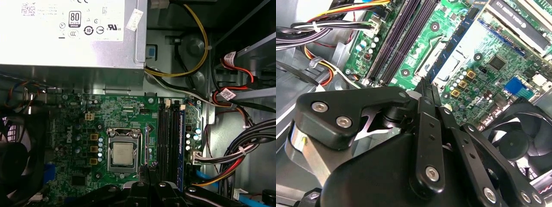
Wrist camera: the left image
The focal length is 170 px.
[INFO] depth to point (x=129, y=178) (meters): 0.257
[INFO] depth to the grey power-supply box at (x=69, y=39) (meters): 0.121
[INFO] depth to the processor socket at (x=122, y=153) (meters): 0.254
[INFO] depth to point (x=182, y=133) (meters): 0.231
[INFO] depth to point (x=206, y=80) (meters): 0.271
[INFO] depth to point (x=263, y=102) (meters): 0.212
